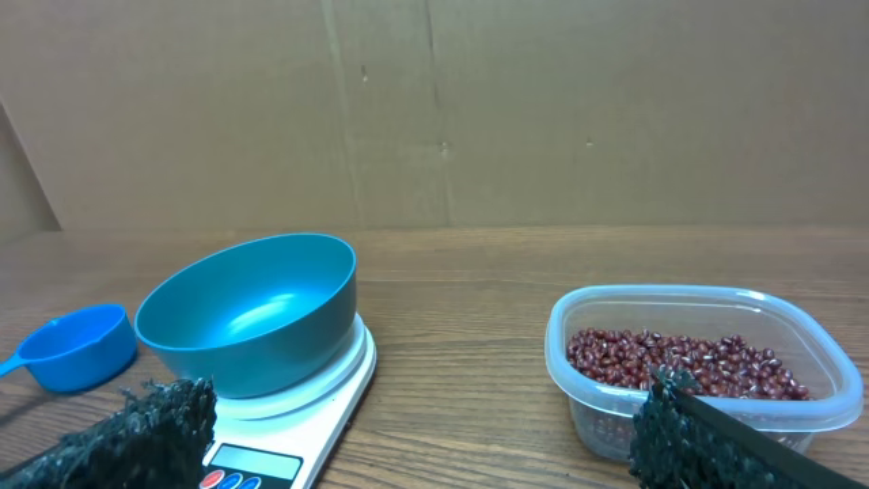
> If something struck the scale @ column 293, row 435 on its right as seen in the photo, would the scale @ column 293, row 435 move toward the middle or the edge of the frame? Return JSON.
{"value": "the edge"}
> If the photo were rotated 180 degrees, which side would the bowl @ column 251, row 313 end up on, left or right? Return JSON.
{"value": "right"}
